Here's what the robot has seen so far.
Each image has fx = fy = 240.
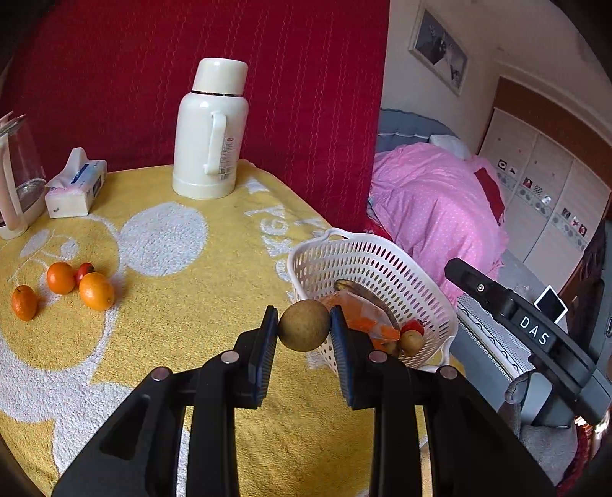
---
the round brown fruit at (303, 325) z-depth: 0.113 m
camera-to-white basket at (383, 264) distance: 0.296 m
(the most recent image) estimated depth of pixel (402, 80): 1.297 m
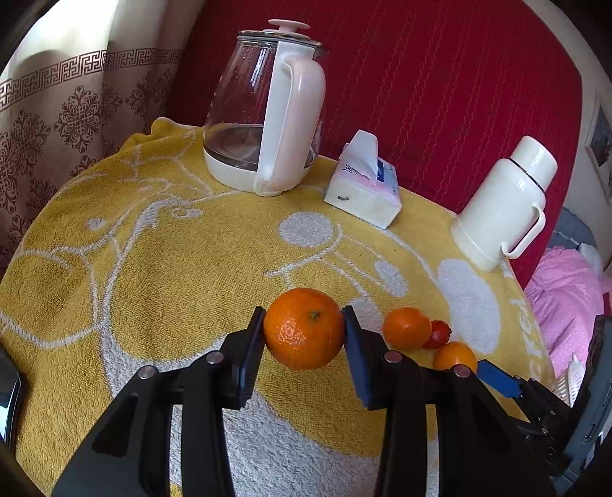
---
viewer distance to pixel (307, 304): 0.102 m
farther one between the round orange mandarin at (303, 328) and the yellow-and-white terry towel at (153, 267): The yellow-and-white terry towel
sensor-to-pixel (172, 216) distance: 0.191 m
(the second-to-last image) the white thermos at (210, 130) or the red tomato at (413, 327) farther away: The white thermos
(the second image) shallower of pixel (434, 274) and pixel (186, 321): Pixel (186, 321)
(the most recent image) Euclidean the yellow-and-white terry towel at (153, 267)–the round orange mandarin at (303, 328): 0.130 m
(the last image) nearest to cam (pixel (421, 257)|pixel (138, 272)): Pixel (138, 272)
